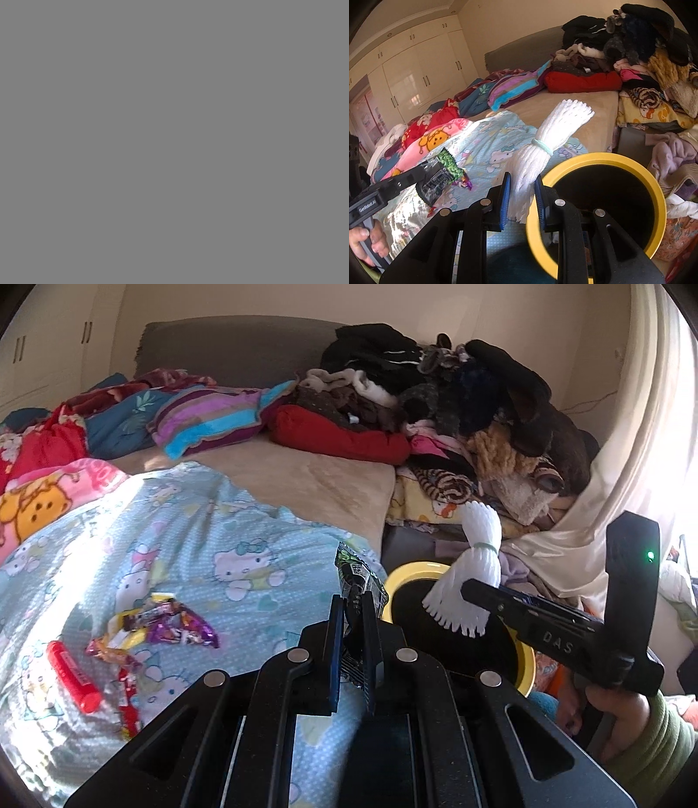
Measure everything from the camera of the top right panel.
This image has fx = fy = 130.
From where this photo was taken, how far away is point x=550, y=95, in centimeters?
about 78.8 cm
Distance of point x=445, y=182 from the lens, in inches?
about 5.7 in
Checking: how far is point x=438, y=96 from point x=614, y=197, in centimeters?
about 300.2 cm
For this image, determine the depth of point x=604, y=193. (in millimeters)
about 278 mm
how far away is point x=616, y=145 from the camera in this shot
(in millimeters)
about 697 mm
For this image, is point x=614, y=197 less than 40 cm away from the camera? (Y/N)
Y
